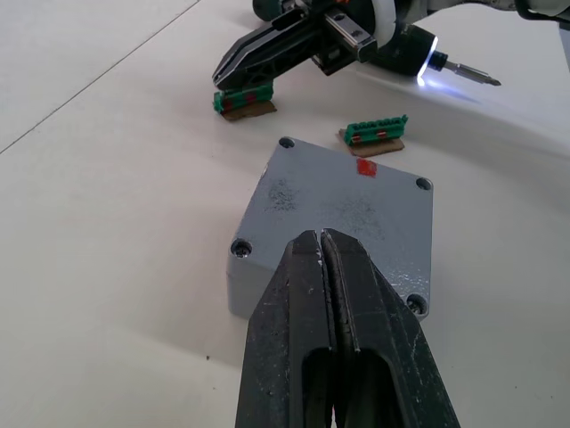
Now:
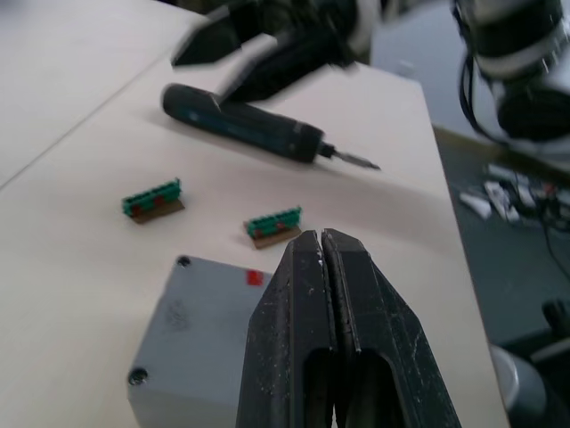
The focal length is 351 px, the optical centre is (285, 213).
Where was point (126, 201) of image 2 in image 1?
[217, 95]
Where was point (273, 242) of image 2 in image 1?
[371, 154]
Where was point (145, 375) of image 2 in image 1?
[248, 250]
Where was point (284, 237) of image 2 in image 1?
[384, 150]
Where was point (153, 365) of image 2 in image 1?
[256, 239]
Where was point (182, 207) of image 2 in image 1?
[274, 109]
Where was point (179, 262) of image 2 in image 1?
[281, 144]
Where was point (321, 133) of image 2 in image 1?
[433, 39]
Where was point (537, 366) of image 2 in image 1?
out of view
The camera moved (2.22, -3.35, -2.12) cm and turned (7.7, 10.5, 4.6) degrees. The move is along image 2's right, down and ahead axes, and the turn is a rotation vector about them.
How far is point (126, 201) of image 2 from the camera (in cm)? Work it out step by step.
Match in image 1: (217, 95)
Lens distortion: small
Without the rotation = (217, 95) rotated by (-7.7, -10.5, -4.6) degrees = (143, 149)
Shift in y = 149 − 201 = -52 px
Pixels from centre = 149 − 213 = -64 px
Depth = (focal length × move down − pixels from centre × move ahead) ÷ shift = (351 × (-3.35) − (-64) × (-2.12)) ÷ (-52) = (-1175.85 − 135.68) ÷ (-52) = -1311.53 ÷ (-52) = 25.2 cm
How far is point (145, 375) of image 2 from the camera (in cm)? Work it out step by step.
Match in image 1: (248, 250)
Lens distortion: small
Without the rotation = (248, 250) rotated by (-7.7, -10.5, -4.6) degrees = (184, 307)
Shift in y = 307 − 375 = -68 px
Pixels from centre = 307 − 213 = 94 px
Depth = (focal length × move down − pixels from centre × move ahead) ÷ shift = (351 × (-3.35) − 94 × (-2.12)) ÷ (-68) = (-1175.85 − (-199.28)) ÷ (-68) = -976.57 ÷ (-68) = 14.4 cm
